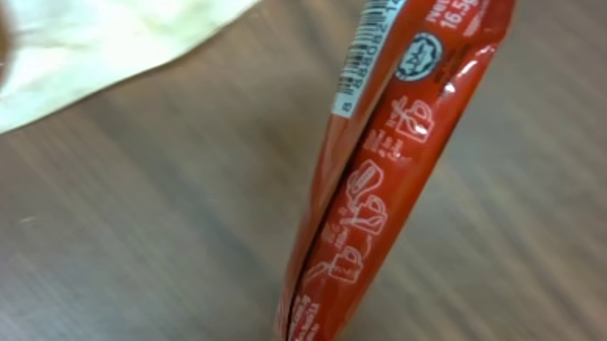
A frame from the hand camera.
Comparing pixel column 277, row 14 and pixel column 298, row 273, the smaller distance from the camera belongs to pixel column 298, row 273.
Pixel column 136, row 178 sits 16.0cm from the camera.
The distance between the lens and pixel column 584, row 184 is 16.0cm.
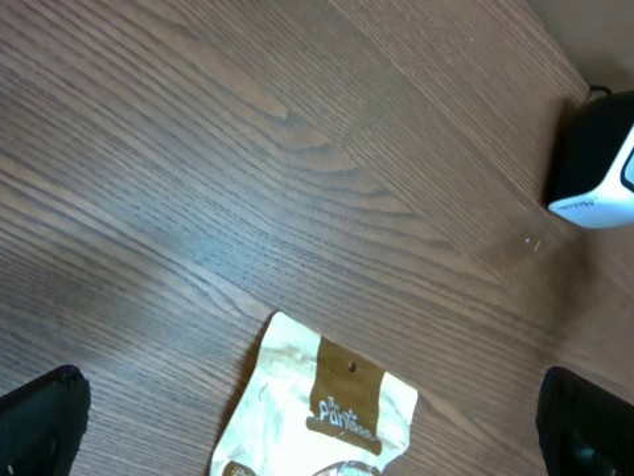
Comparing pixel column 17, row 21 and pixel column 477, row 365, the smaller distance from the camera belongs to pixel column 17, row 21.
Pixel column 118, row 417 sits 24.5cm from the camera.
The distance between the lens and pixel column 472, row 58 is 38.4cm.
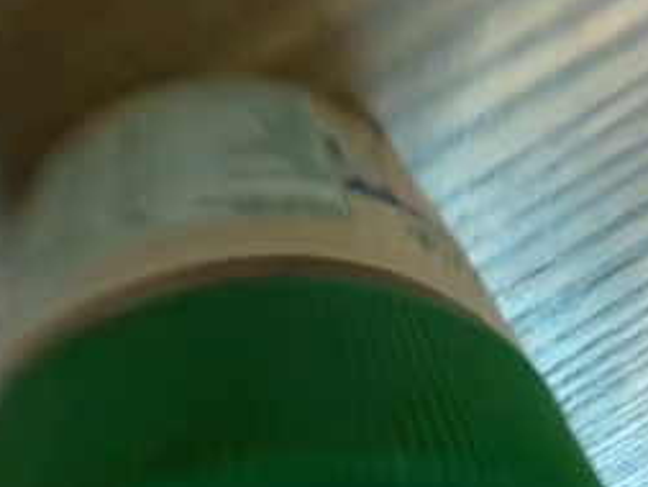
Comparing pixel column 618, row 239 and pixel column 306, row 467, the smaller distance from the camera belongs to pixel column 306, row 467.
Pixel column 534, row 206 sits 14.5cm from the camera.
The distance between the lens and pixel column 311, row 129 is 11.3cm.
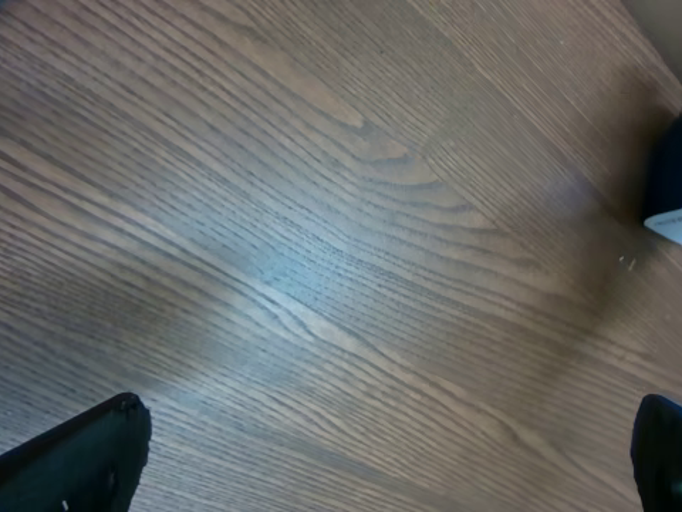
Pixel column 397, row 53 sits 30.5cm from the camera.
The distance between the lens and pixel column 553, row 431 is 36.7cm.
